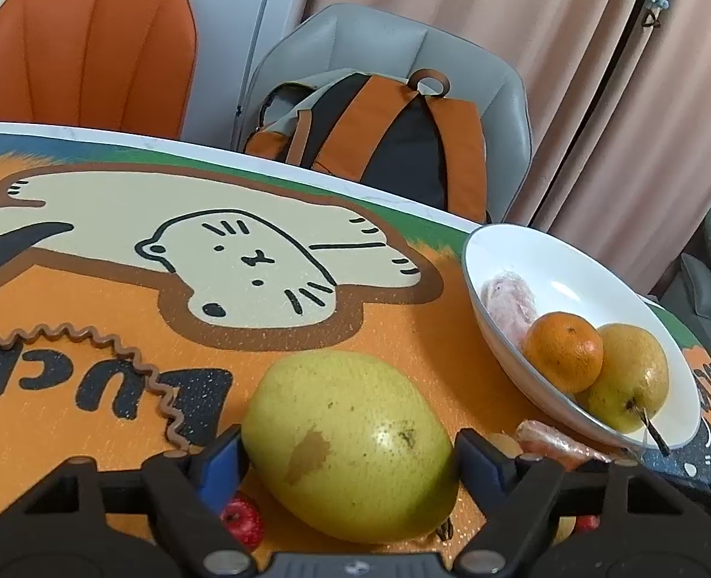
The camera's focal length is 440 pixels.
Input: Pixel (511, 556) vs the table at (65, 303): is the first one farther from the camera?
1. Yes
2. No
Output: 2
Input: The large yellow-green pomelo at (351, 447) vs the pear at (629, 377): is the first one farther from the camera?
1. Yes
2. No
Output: 2
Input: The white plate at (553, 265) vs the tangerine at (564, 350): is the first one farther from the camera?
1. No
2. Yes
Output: 2
